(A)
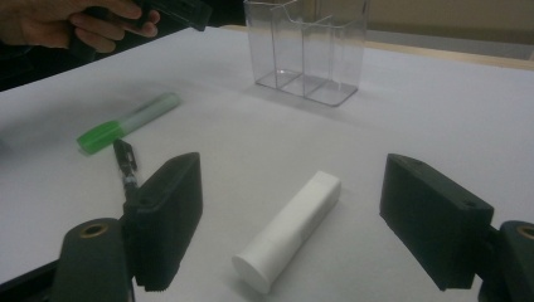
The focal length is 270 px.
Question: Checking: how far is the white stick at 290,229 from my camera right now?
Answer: ~16.1 cm.

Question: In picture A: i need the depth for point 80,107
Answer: ~36.3 cm.

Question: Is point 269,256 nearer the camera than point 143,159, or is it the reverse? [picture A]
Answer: Point 269,256.

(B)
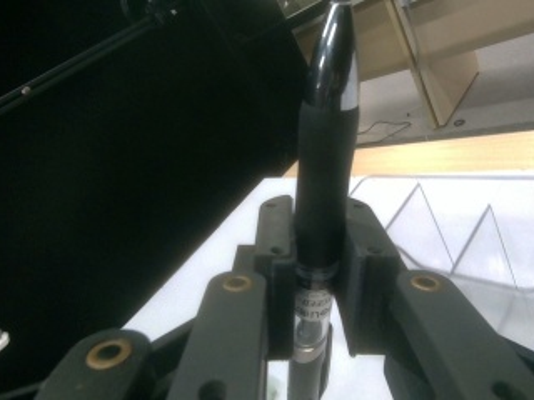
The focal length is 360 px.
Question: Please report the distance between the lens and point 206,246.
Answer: ~55.1 cm.

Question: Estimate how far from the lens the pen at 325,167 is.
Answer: ~7.9 cm.

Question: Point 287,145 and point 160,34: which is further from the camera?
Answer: Point 287,145.

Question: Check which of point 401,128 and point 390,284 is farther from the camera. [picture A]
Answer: Point 401,128.

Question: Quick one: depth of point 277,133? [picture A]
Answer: ~27.9 cm.

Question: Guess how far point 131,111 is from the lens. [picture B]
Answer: ~123.1 cm.

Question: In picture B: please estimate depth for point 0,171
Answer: ~103.6 cm.

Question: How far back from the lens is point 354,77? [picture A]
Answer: ~31.3 cm.

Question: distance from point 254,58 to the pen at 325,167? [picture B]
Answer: ~140.9 cm.

